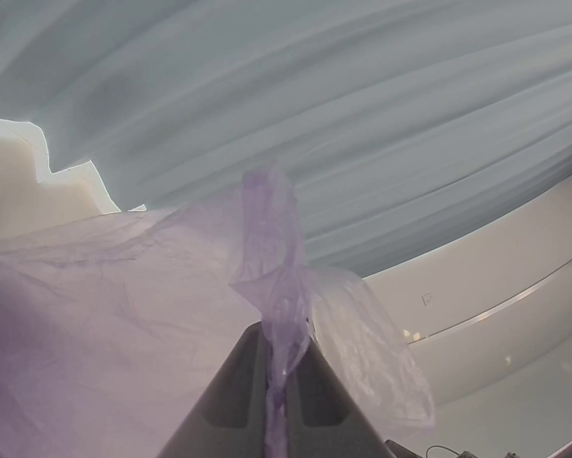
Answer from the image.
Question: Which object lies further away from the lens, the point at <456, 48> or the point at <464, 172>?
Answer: The point at <464, 172>.

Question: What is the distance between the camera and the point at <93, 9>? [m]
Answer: 0.23m.

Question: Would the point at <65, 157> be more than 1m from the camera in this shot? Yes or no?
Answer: No.

